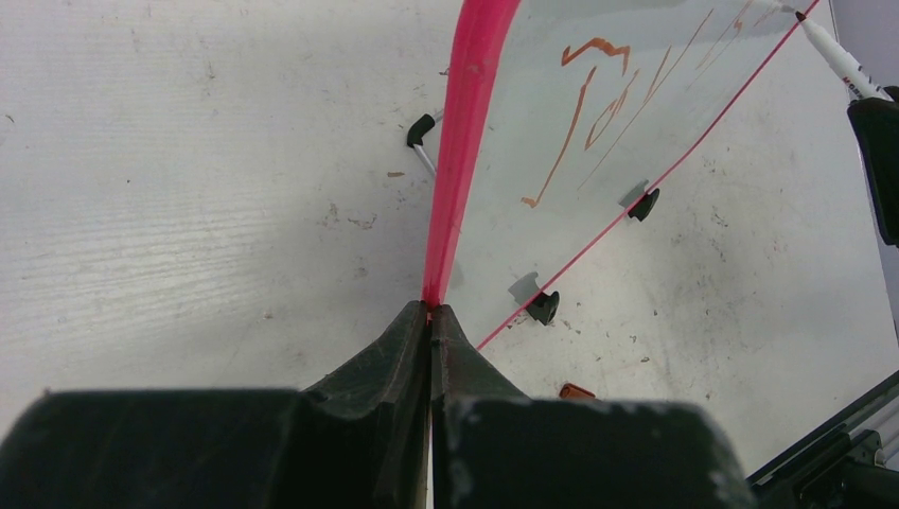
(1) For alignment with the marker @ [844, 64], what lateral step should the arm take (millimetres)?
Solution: right: 227
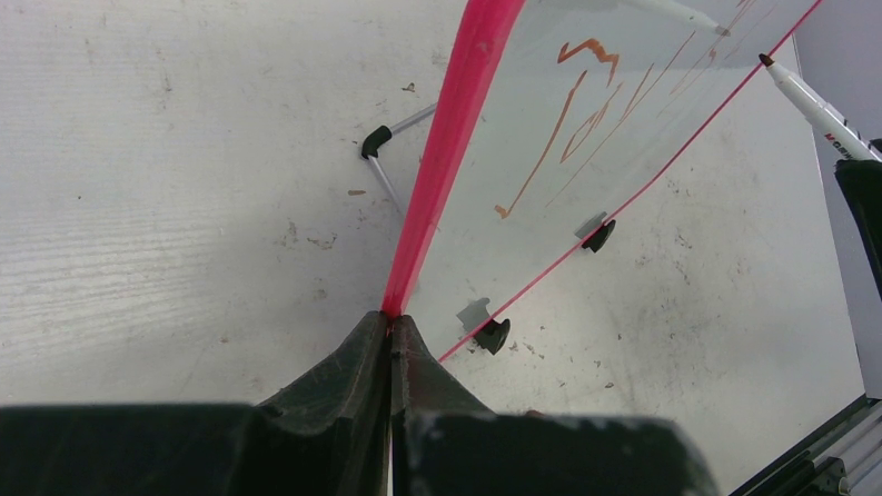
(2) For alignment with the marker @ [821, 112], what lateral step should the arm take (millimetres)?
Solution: right: 191
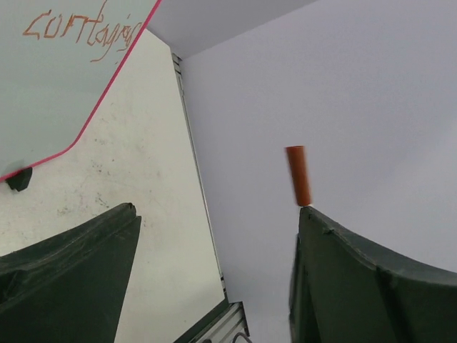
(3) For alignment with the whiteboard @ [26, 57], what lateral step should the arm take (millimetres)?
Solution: left: 151
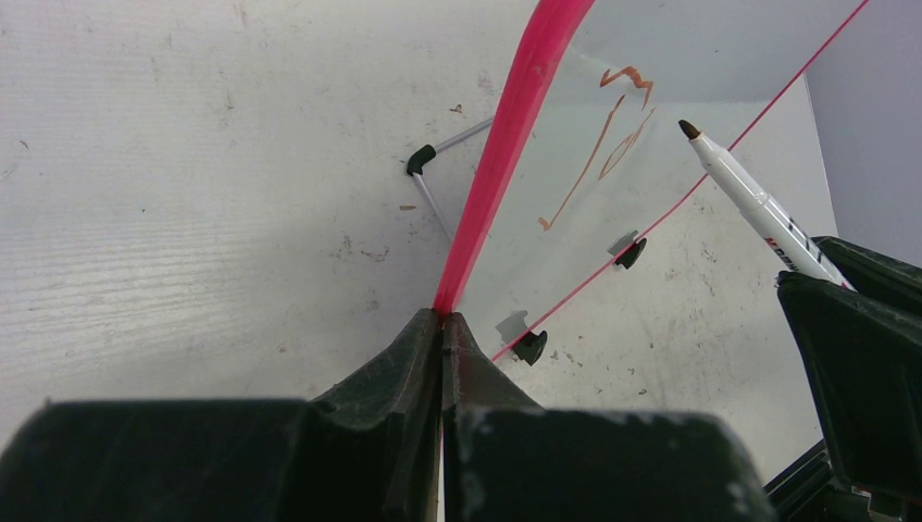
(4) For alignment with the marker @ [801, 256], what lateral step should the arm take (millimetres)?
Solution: right: 113
